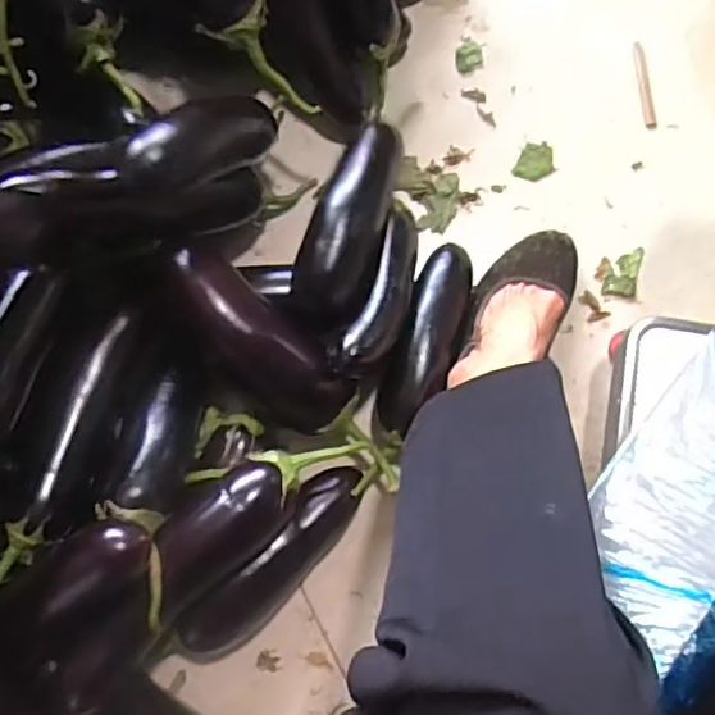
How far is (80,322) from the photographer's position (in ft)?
2.09

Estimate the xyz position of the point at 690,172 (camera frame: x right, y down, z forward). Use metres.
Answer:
(0.328, -0.183, 0.711)

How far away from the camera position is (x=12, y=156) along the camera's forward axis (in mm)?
609

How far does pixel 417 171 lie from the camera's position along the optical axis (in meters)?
0.72

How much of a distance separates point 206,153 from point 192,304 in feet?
0.41

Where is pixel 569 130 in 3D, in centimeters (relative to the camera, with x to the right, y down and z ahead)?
(21.2, -22.7, 71.9)

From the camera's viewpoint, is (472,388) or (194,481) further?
(194,481)

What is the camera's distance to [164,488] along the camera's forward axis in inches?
23.45

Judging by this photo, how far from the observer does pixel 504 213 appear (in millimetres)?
714

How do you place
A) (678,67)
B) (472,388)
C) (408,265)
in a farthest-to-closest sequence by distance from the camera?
(678,67)
(408,265)
(472,388)

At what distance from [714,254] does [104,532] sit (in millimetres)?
600

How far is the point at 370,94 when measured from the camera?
2.271 feet

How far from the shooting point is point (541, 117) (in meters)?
0.72

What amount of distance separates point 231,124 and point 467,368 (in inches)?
11.24

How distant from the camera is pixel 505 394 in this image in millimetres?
477

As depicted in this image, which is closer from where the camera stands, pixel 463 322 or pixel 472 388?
pixel 472 388

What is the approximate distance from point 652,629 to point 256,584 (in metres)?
0.36

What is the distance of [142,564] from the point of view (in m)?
0.53

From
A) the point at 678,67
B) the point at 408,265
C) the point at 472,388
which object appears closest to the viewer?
the point at 472,388

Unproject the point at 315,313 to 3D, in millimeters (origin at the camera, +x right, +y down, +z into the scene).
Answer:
(-36, -38, 619)

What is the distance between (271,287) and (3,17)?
0.31 meters

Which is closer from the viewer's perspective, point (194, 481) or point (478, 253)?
point (194, 481)

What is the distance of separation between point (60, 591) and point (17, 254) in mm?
249
